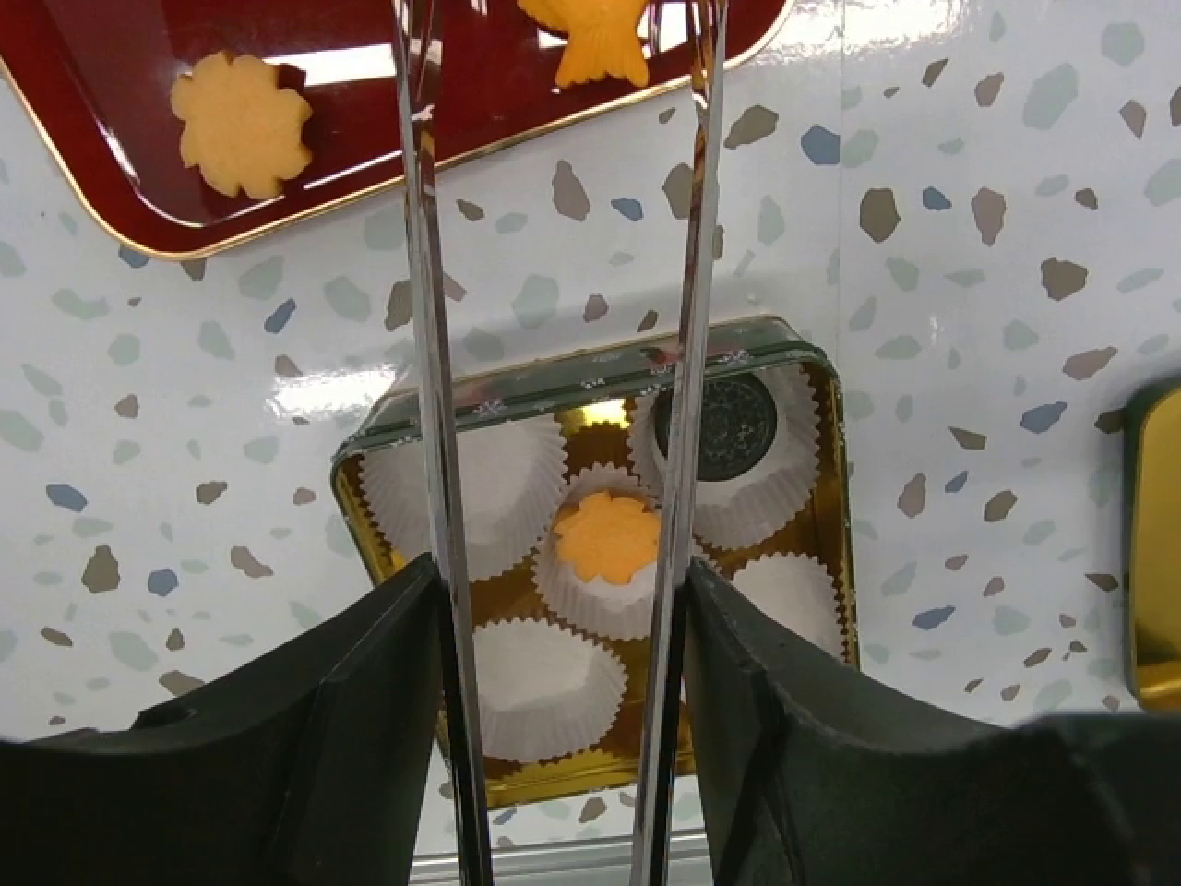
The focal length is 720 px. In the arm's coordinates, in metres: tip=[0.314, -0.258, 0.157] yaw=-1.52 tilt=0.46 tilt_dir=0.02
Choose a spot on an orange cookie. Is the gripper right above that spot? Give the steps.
Orange cookie: at (608, 536)
Where the gripper would land: (569, 421)
Gap right in the image ≈ 0.014 m
Gap up in the image ≈ -0.060 m
Image right, in the arm's axes = (cos(yaw), sin(yaw)) = (cos(-1.52), sin(-1.52)) = (0.051, -0.999)
Image up, in the arm's axes = (-sin(yaw), cos(yaw)) = (0.999, 0.051)
Move = gap right × image right + gap up × image up = 0.014 × (0.051, -0.999) + (-0.060) × (0.999, 0.051) = (-0.059, -0.017) m
Target = tip + move = (0.314, -0.258) + (-0.059, -0.017) = (0.255, -0.275) m
Distance to move = √((-0.059)² + (-0.017)²) = 0.061 m
Lined up (within 0.02 m)? 0.061 ≥ 0.02, so no
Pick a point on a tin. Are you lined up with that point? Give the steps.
Tin: at (554, 373)
Where the gripper would land: (569, 421)
Gap right in the image ≈ -0.006 m
Gap up in the image ≈ 0.006 m
Image right, in the arm's axes = (cos(yaw), sin(yaw)) = (cos(-1.52), sin(-1.52)) = (0.051, -0.999)
Image up, in the arm's axes = (-sin(yaw), cos(yaw)) = (0.999, 0.051)
Move = gap right × image right + gap up × image up = -0.006 × (0.051, -0.999) + 0.006 × (0.999, 0.051) = (0.006, 0.006) m
Target = tip + move = (0.314, -0.258) + (0.006, 0.006) = (0.320, -0.252) m
Distance to move = √(0.006² + 0.006²) = 0.008 m
Lined up (within 0.02 m)? 0.008 < 0.02, so yes
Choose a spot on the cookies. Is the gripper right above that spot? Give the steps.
Cookies: at (242, 122)
Where the gripper would land: (569, 421)
Gap right in the image ≈ -0.104 m
Gap up in the image ≈ 0.087 m
Image right, in the arm's axes = (cos(yaw), sin(yaw)) = (cos(-1.52), sin(-1.52)) = (0.051, -0.999)
Image up, in the arm's axes = (-sin(yaw), cos(yaw)) = (0.999, 0.051)
Move = gap right × image right + gap up × image up = -0.104 × (0.051, -0.999) + 0.087 × (0.999, 0.051) = (0.082, 0.108) m
Target = tip + move = (0.314, -0.258) + (0.082, 0.108) = (0.396, -0.150) m
Distance to move = √(0.082² + 0.108²) = 0.136 m
Lined up (within 0.02 m)? 0.136 ≥ 0.02, so no
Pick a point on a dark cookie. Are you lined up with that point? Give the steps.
Dark cookie: at (720, 425)
Where the gripper would land: (569, 421)
Gap right in the image ≈ 0.055 m
Gap up in the image ≈ -0.014 m
Image right, in the arm's axes = (cos(yaw), sin(yaw)) = (cos(-1.52), sin(-1.52)) = (0.051, -0.999)
Image up, in the arm's axes = (-sin(yaw), cos(yaw)) = (0.999, 0.051)
Move = gap right × image right + gap up × image up = 0.055 × (0.051, -0.999) + (-0.014) × (0.999, 0.051) = (-0.011, -0.056) m
Target = tip + move = (0.314, -0.258) + (-0.011, -0.056) = (0.303, -0.314) m
Distance to move = √((-0.011)² + (-0.056)²) = 0.057 m
Lined up (within 0.02 m)? 0.057 ≥ 0.02, so no
